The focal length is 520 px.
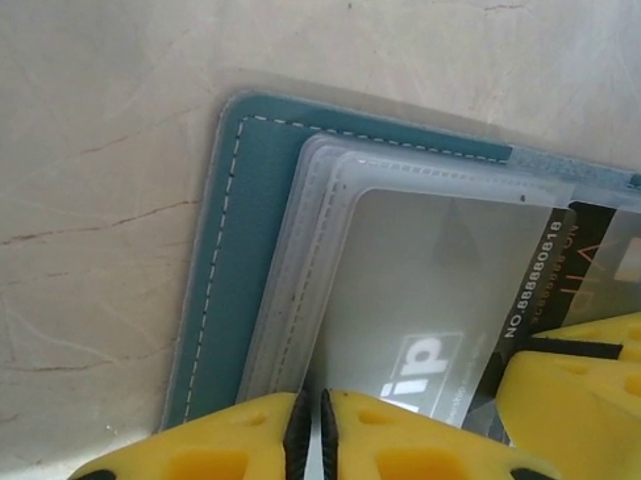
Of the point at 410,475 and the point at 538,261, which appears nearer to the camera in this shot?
the point at 410,475

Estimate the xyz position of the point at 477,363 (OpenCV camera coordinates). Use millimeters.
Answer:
(33, 26, 112)

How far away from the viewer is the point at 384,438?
7.1 centimetres

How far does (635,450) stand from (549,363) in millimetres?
24

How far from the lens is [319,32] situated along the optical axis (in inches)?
3.06

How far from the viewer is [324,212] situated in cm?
7.9

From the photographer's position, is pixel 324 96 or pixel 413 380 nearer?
pixel 324 96

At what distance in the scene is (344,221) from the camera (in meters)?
0.08

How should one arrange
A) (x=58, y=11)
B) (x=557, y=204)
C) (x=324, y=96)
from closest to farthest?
(x=58, y=11), (x=324, y=96), (x=557, y=204)

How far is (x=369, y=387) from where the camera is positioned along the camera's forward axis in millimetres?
99

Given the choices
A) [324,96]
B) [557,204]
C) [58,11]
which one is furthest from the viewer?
[557,204]

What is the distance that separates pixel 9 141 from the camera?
65mm

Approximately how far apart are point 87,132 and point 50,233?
0.02 meters

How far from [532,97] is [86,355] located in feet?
0.31

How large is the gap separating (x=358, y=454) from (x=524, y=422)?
5.7cm

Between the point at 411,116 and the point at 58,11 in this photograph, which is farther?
the point at 411,116

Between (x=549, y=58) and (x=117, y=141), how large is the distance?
8.2 centimetres

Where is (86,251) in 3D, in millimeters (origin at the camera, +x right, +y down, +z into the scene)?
(-35, 2, 75)

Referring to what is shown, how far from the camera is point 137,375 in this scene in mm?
88

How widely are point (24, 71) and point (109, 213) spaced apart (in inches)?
0.86

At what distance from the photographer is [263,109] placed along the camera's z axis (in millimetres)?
76

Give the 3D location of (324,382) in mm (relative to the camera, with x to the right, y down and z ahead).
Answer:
(1, 25, 93)

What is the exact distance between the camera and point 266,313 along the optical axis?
8.5cm
